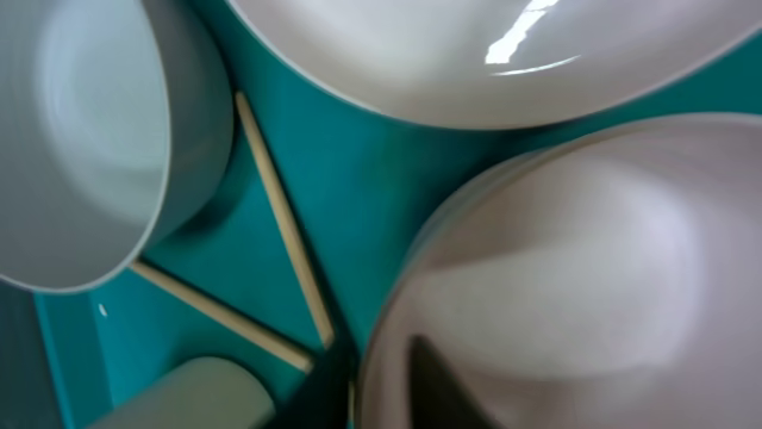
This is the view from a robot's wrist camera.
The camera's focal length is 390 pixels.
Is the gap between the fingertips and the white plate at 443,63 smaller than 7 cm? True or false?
false
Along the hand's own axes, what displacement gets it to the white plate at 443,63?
2.0 cm right, 6.3 cm up and 5.7 cm forward
